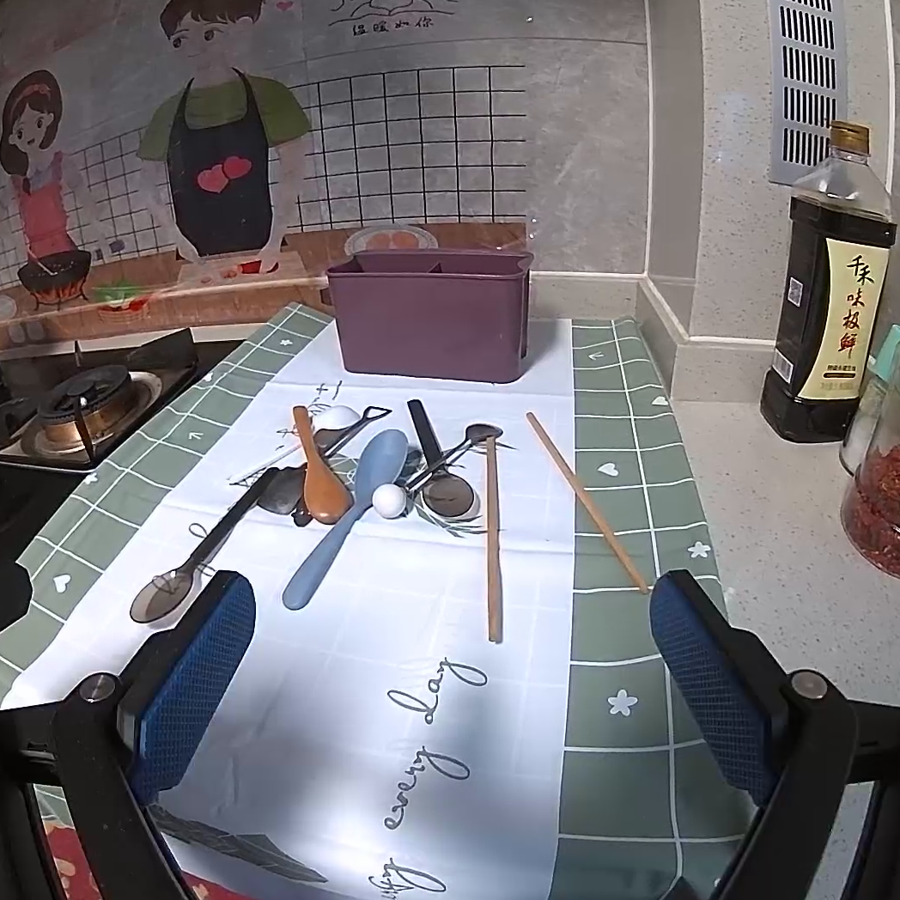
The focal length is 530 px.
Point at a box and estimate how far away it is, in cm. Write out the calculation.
Location: (436, 313)
Opposite edges: (333, 306), (528, 317)
Size in pixels = sqrt((528 - 333)^2 + (317 - 306)^2) = 195 px
Physical size: about 18.6 cm
Distance from the camera = focal length * physical size / size in pixels = 530 * 18.6 / 195 = 50.6 cm
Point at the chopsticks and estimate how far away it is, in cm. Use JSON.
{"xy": [493, 532], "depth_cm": 32.2}
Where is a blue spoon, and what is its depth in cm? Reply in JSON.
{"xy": [349, 517], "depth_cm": 34.1}
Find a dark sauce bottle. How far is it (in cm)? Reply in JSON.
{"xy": [831, 301], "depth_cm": 31.6}
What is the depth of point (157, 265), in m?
0.68
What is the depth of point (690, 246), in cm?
41.7
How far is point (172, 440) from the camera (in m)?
0.42
